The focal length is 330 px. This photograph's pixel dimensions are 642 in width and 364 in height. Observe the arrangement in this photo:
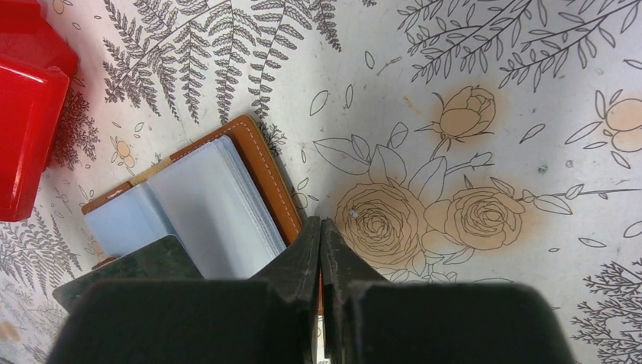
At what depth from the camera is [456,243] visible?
13.0cm

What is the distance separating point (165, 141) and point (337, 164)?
98 mm

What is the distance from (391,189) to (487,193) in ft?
0.115

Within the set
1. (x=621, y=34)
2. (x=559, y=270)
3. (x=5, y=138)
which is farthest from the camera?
(x=5, y=138)

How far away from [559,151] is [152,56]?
17.7 centimetres

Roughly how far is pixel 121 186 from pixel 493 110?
0.205 meters

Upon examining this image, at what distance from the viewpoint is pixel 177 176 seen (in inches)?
6.35

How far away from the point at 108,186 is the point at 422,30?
0.203m

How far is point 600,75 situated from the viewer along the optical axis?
0.096 m

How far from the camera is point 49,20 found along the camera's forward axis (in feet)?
0.593

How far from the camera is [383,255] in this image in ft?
0.476

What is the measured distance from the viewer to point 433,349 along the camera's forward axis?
29mm

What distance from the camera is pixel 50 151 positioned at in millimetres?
221

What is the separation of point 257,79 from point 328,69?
0.033 metres

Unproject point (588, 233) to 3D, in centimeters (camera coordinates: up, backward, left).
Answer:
(-1.8, -11.0, -9.1)

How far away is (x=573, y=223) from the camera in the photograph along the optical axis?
0.365 feet

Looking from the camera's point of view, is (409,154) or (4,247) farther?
(4,247)

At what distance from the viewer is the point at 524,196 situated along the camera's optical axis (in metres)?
0.115

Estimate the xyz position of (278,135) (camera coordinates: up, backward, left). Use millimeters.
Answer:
(20, -147, 19)

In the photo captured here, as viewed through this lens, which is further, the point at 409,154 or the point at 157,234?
the point at 157,234

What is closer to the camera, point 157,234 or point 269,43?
point 269,43

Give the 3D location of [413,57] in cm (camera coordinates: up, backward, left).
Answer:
(4.3, -11.5, -3.2)

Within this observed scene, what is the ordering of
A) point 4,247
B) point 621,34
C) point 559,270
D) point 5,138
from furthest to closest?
1. point 4,247
2. point 5,138
3. point 559,270
4. point 621,34
